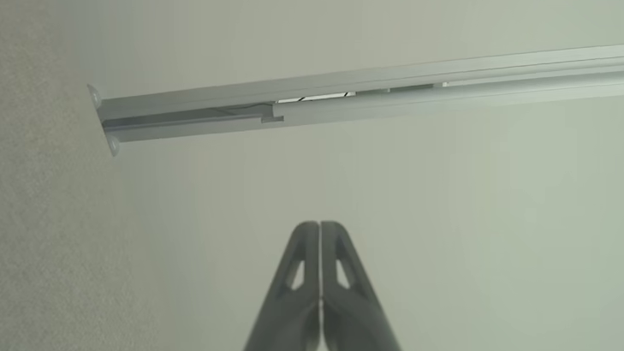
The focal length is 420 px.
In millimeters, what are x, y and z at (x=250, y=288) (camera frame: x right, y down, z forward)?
(-121, 222, 814)

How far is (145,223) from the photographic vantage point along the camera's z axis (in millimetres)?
739

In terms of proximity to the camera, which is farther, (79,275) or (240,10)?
(240,10)

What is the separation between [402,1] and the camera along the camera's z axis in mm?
647

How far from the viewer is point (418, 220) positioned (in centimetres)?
78.4

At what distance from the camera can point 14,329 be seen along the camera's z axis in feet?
0.702

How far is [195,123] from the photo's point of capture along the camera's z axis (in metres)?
0.685

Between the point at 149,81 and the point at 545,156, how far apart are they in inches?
26.87

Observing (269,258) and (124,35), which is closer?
(124,35)

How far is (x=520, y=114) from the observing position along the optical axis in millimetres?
714

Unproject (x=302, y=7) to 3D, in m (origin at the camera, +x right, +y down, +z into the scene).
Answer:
(-0.014, -0.246, 0.633)

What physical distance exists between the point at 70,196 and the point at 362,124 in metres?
0.497

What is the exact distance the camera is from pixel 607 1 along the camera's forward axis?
0.669 meters

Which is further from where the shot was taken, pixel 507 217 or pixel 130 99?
pixel 507 217

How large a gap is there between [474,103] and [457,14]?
14.4 centimetres

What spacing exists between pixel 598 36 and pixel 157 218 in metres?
0.813

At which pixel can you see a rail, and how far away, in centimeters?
[462,88], 70.3 centimeters

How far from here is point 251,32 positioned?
2.095 feet
